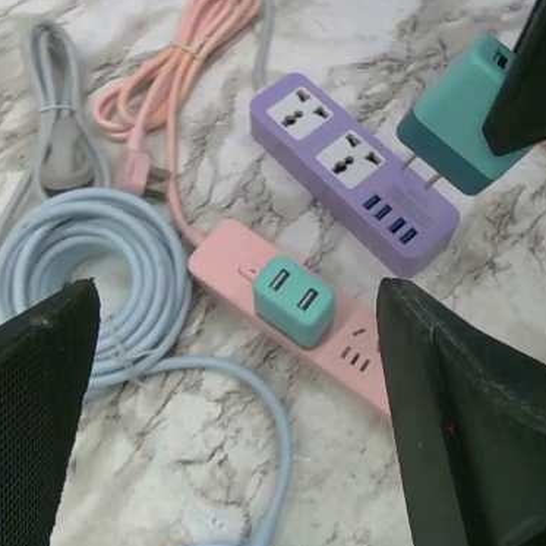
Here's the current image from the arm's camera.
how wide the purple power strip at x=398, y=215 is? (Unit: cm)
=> 5.6 centimetres.
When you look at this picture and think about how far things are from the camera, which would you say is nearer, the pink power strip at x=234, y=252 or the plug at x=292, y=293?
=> The plug.
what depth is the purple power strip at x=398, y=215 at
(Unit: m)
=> 0.394 metres.
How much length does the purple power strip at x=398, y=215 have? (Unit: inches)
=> 6.4 inches.
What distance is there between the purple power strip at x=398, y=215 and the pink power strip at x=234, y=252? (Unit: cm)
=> 10.4 centimetres.
